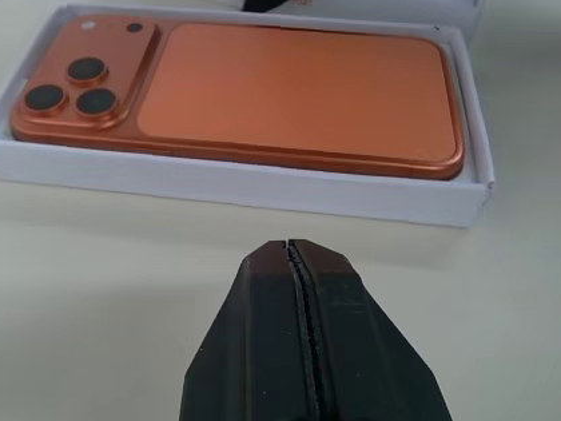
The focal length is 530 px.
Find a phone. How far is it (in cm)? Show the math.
Position in the image: (144, 68)
Opposite edges: (32, 75), (460, 112)
Apparent size = √((460 − 32)² + (112 − 75)²) = 430 px
Physical size ≈ 15.7 cm
Depth = focal length × physical size / apparent size = 530 × 15.7 / 430 = 19.4 cm
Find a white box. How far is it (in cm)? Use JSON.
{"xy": [453, 202], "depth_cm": 16.8}
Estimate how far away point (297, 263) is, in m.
0.082
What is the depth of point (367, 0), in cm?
25.0
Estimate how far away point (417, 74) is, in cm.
20.0
